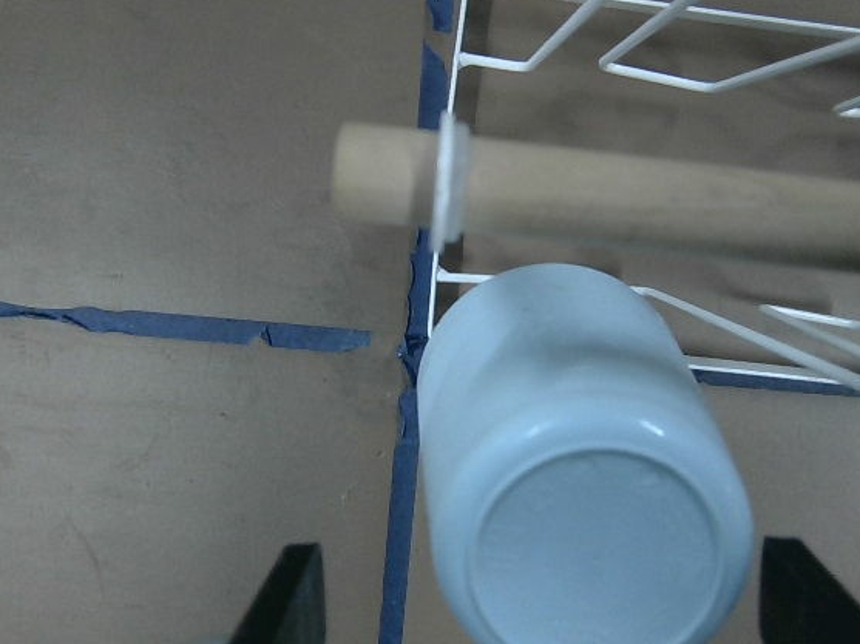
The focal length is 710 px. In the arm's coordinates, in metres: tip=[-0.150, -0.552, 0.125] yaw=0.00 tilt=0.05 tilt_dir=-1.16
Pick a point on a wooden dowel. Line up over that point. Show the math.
Wooden dowel: pixel (681, 199)
Going straight down, the gripper lands at: (539, 561)
Error right in the picture ≈ 0.015 m
Error up in the picture ≈ 0.081 m
Picture right, in the arm's axes = (cos(yaw), sin(yaw)) = (cos(0.00), sin(0.00)) = (1.000, 0.000)
Picture up, in the arm's axes = (-sin(yaw), cos(yaw)) = (0.000, 1.000)
Move = error right × picture right + error up × picture up = 0.015 × (1.000, 0.000) + 0.081 × (0.000, 1.000) = (0.015, 0.081) m
New position = tip + move = (-0.150, -0.552) + (0.015, 0.081) = (-0.135, -0.471) m
Distance to move = √(0.015² + 0.081²) = 0.082 m
Already lined up (within 0.02 m)? 0.082 ≥ 0.02, so no
